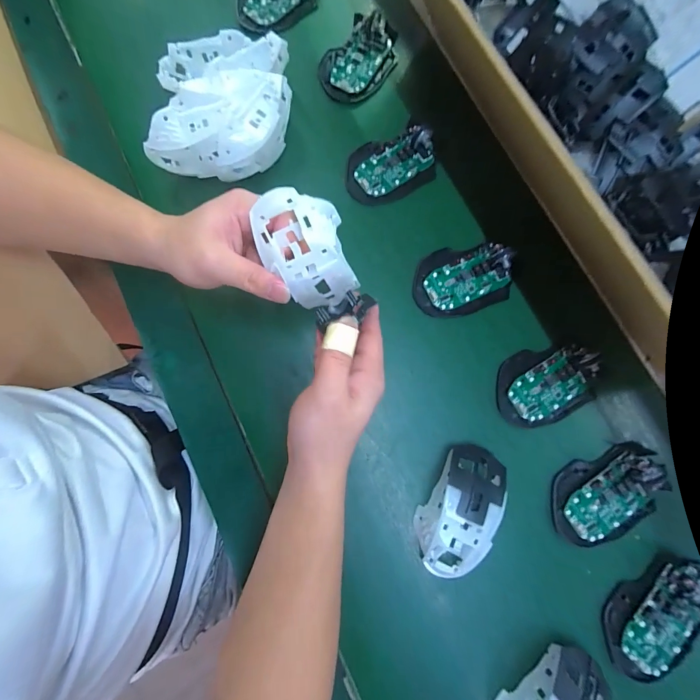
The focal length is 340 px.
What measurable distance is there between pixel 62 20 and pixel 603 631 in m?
0.88

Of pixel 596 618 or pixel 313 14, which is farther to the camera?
pixel 313 14

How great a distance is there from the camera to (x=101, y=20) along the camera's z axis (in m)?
0.43

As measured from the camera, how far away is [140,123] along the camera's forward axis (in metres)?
0.41

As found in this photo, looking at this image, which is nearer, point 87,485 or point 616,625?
point 87,485

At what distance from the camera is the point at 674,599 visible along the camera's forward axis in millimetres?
302

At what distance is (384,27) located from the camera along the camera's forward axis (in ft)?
1.33

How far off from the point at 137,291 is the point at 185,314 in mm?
49

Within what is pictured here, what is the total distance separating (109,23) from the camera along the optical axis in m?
0.43

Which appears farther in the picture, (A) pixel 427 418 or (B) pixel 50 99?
(B) pixel 50 99

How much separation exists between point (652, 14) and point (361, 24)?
0.959 feet

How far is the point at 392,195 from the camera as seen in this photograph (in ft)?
1.24

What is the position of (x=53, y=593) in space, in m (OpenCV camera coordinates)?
(-0.183, 0.150, 0.209)

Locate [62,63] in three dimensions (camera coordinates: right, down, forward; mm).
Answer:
(-345, -344, 405)

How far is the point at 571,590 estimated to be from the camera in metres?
0.31

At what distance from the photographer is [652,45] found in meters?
0.33

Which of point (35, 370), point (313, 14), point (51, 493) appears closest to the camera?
point (51, 493)

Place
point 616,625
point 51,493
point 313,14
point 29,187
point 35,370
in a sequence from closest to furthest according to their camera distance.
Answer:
point 51,493, point 29,187, point 616,625, point 35,370, point 313,14

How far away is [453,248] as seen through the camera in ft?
1.21

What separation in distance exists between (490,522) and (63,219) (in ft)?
1.43

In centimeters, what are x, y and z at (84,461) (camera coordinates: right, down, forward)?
(-21.8, 9.2, 27.8)

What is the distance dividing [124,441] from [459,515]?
1.020 feet

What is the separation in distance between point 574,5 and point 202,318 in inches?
19.74
